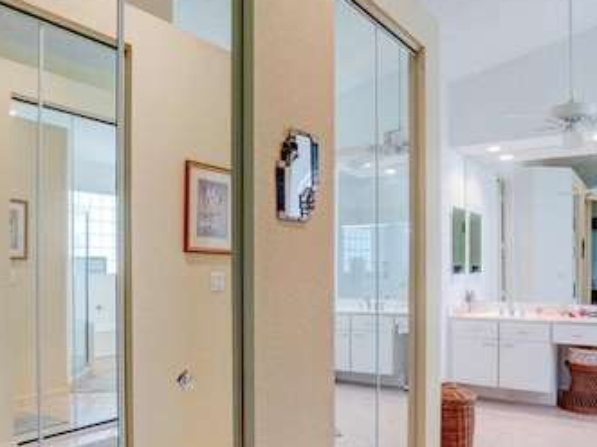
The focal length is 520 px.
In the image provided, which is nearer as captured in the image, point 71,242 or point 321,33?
point 71,242

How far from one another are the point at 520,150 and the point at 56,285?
4805 millimetres

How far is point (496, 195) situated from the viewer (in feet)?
17.6

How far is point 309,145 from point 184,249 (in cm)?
63

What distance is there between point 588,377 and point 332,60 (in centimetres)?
394

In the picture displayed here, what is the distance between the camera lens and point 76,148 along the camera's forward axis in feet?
5.59

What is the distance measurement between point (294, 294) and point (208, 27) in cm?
101

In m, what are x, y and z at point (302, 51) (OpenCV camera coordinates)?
(0.02, -0.65, 2.09)

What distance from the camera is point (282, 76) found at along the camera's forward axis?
1989 mm

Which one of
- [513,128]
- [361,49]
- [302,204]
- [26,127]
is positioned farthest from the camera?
[513,128]

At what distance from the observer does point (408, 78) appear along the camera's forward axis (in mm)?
3113

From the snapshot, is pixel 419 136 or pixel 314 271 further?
pixel 419 136

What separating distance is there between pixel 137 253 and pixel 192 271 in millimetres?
224

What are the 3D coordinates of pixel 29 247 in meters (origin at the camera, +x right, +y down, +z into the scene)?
(-0.82, 0.08, 1.63)

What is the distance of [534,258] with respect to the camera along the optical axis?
5104mm

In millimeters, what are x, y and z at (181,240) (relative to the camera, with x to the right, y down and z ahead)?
(-419, 68, 1898)

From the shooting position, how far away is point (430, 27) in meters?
3.17

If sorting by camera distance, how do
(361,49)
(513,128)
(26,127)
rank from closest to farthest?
1. (26,127)
2. (361,49)
3. (513,128)

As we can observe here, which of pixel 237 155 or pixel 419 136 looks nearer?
pixel 237 155

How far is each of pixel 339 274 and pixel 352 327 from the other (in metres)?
0.49

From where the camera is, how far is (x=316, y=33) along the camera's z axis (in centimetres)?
217

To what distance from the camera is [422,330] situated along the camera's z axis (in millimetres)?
2893

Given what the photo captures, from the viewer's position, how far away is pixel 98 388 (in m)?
1.64
